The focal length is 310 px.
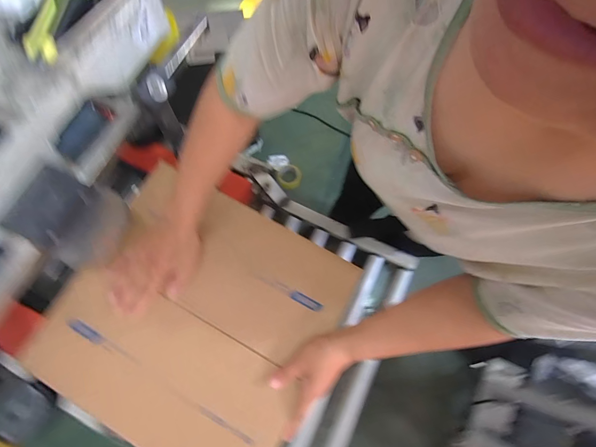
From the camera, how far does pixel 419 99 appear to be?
217mm

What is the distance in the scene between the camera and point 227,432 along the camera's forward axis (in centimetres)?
39.9

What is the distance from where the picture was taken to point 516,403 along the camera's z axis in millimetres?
953

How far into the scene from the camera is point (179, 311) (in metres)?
0.428

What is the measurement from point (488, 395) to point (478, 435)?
0.415 ft

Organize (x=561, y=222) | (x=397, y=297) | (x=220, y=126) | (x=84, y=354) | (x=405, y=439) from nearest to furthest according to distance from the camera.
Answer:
(x=561, y=222) < (x=220, y=126) < (x=84, y=354) < (x=397, y=297) < (x=405, y=439)

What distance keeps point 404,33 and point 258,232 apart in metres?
0.335

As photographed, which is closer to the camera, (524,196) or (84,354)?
(524,196)

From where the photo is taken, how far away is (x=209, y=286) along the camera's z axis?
0.440 metres

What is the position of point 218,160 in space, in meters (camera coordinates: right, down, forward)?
(-0.101, -0.079, 0.381)

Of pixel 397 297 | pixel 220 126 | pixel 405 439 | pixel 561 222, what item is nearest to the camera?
pixel 561 222

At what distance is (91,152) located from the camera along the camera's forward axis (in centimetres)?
39.2

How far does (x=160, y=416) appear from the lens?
393 mm

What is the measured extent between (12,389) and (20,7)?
1.658ft

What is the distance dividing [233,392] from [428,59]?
0.424 metres

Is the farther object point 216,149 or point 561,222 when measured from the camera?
point 216,149

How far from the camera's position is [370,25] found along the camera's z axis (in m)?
0.198

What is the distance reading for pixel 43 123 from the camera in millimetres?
368

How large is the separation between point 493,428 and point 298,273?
938mm

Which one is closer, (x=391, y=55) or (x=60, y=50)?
(x=391, y=55)

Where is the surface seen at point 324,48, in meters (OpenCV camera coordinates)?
(0.019, -0.132, 0.231)

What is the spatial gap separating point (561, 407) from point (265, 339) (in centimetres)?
81.2

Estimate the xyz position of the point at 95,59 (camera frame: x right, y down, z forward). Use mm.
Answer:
(-265, -214, 386)
